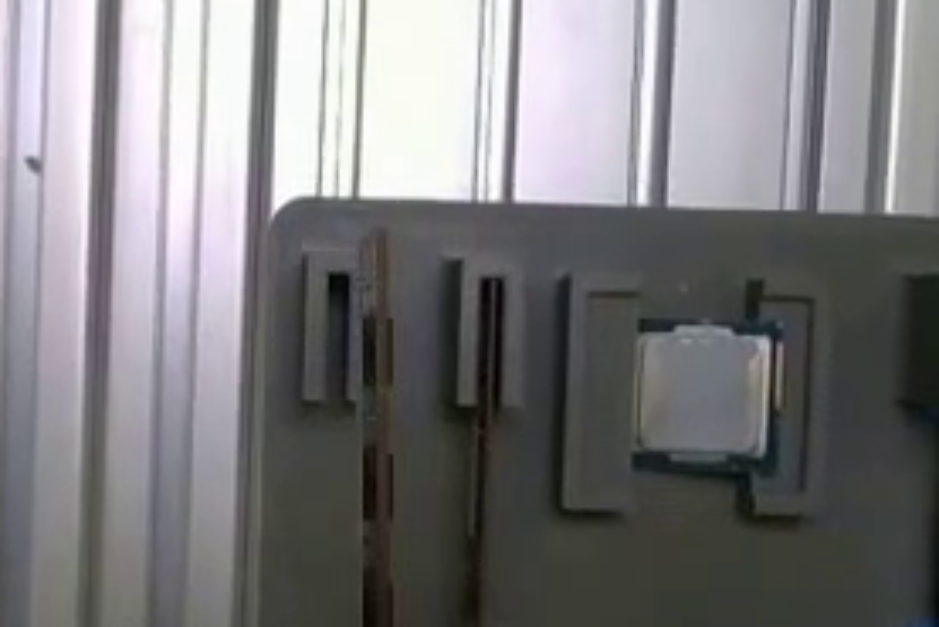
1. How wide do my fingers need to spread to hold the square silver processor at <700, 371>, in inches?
1.3 inches
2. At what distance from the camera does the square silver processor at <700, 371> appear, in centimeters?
32.4 centimeters
